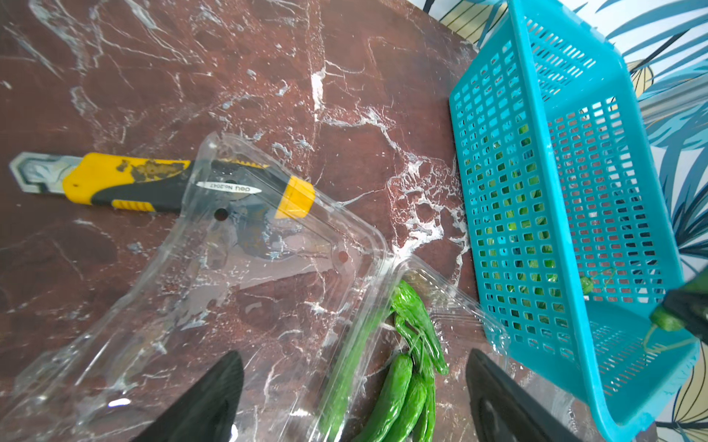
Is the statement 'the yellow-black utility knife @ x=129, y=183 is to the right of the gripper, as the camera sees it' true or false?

False.

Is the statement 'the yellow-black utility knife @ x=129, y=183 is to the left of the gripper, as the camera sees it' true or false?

True.

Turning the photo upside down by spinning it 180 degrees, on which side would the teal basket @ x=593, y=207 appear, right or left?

Left.

